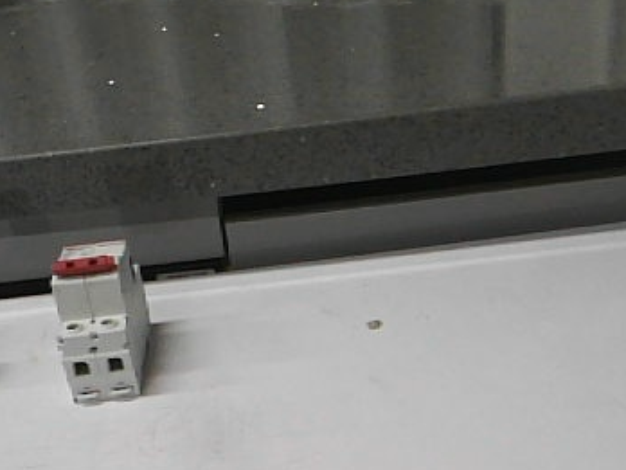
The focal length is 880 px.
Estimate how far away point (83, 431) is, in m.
0.444
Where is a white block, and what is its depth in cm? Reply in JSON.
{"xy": [105, 325], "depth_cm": 45.3}
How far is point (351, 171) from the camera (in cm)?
54.0
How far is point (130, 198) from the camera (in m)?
0.541
